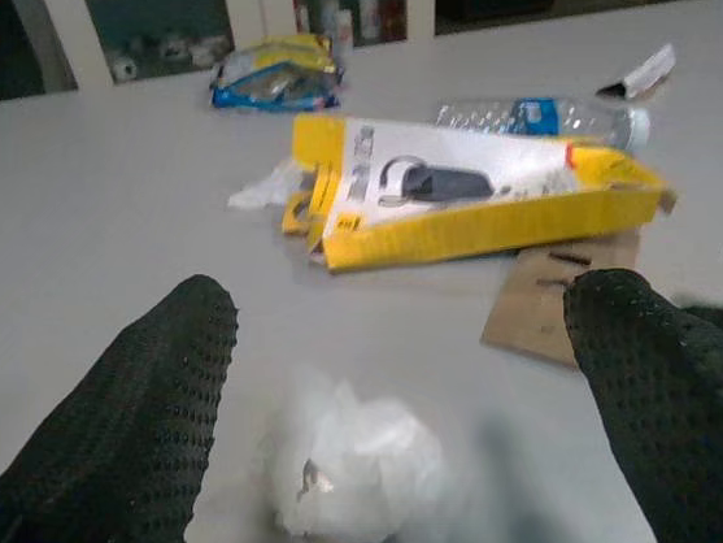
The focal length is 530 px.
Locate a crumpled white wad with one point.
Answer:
(355, 473)

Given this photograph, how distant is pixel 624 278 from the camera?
8.8cm

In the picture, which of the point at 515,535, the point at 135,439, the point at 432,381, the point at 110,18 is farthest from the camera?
the point at 110,18

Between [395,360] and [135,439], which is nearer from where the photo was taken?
[135,439]

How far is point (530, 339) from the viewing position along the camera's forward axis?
0.803 ft

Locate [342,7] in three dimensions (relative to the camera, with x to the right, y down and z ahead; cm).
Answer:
(-3.9, -52.1, 101.5)

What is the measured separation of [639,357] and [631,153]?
36.3 cm

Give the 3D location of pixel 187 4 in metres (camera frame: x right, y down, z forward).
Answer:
(-0.312, -0.478, 0.919)

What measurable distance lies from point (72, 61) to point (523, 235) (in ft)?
3.03

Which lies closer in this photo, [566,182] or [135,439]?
[135,439]

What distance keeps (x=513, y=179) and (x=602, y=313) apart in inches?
10.02

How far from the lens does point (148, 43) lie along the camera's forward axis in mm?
938

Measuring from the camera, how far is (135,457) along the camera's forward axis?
0.202 feet

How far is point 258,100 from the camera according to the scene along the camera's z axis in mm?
515

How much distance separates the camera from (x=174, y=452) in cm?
7.1

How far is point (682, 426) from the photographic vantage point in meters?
0.07

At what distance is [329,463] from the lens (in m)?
0.17

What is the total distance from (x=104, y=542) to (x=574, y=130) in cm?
37.3
